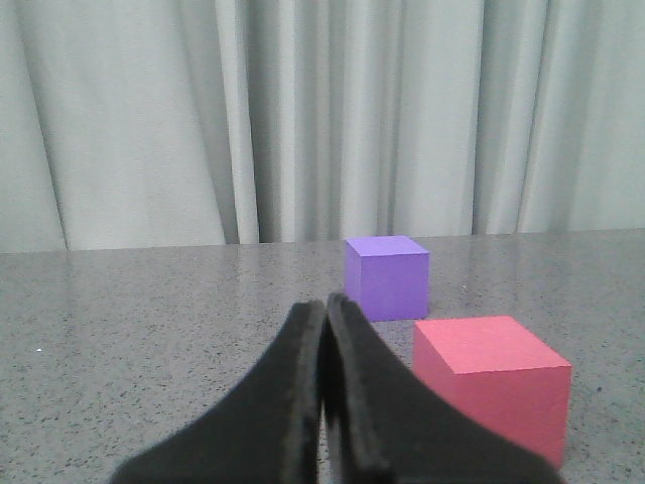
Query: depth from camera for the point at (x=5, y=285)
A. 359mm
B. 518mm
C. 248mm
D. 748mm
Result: B
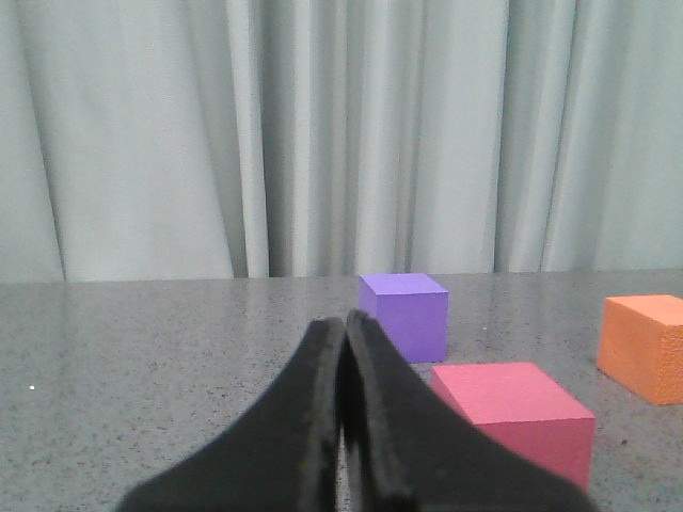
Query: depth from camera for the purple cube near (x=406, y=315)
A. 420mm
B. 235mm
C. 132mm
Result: A
